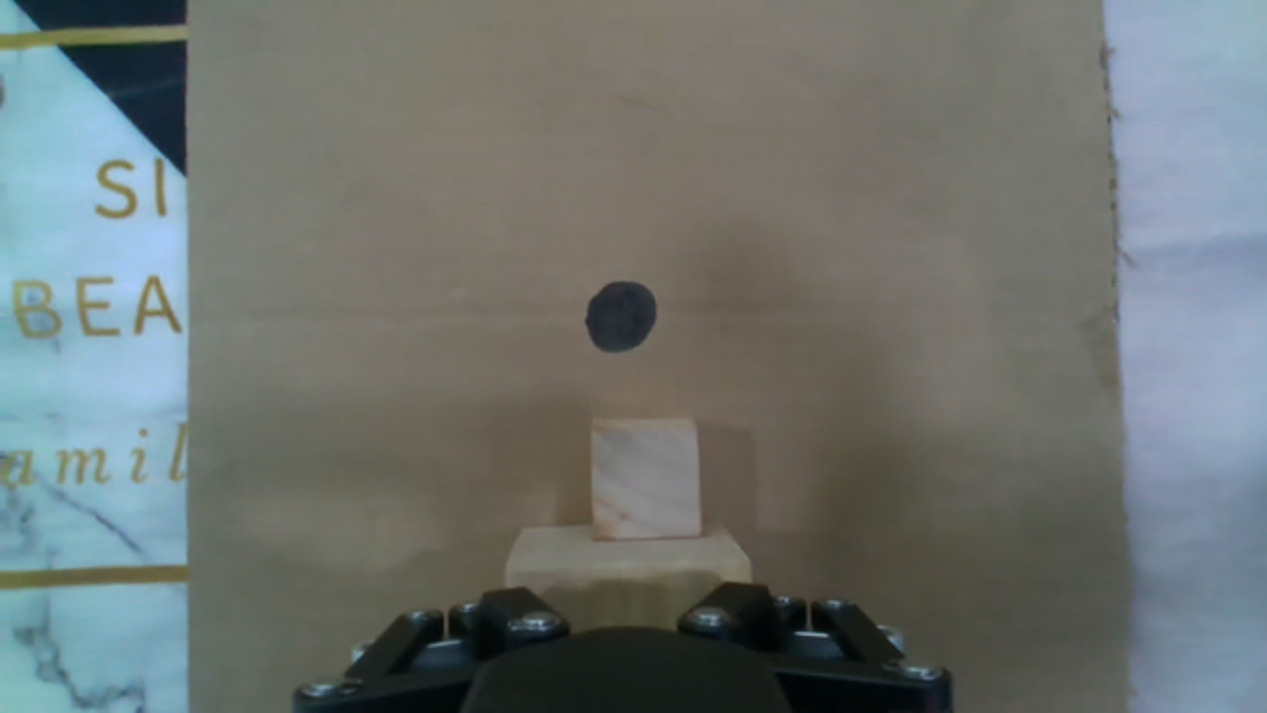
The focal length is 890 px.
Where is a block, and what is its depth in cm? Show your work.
Position in the image: (644, 476)
Opposite edges: (647, 420), (647, 537)
Apparent size = 537 - 420 = 117 px
Actual size ~ 2.6 cm
Depth = focal length * actual size / apparent size = 890 * 2.6 / 117 = 19.8 cm
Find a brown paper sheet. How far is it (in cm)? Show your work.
Position in the image: (820, 161)
Opposite edges: (193, 356), (1111, 356)
Apparent size = 1111 - 193 = 918 px
Actual size ~ 28.5 cm
Depth = focal length * actual size / apparent size = 890 * 28.5 / 918 = 27.6 cm
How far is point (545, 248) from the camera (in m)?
0.28
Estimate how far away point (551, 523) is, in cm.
27.5
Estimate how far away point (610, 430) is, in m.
0.20
